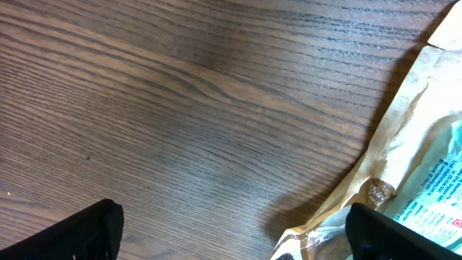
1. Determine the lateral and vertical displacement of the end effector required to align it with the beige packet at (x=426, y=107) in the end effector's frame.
Right by 10.7 cm; up by 2.8 cm.
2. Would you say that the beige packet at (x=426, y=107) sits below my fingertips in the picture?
No.
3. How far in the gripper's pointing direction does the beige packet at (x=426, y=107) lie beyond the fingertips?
Around 4.9 cm.
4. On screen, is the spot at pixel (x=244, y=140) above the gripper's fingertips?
Yes.
